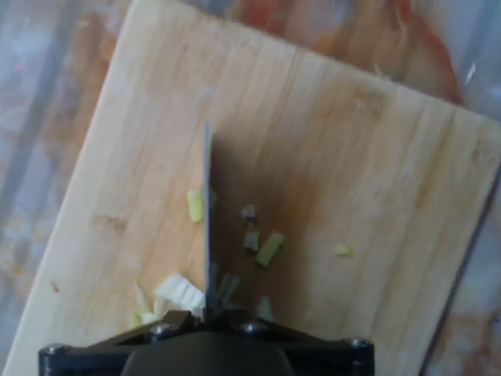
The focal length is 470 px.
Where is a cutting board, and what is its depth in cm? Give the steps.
Location: (361, 162)
Opposite edges: (71, 181), (442, 311)
Apparent size = √((442 - 71)² + (311 - 181)²) = 393 px
Physical size ≈ 23.3 cm
Distance = focal length · physical size / apparent size = 470 · 23.3 / 393 = 27.9 cm
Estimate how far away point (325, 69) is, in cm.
27.3
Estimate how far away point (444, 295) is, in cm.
28.5
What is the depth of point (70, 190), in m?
0.269
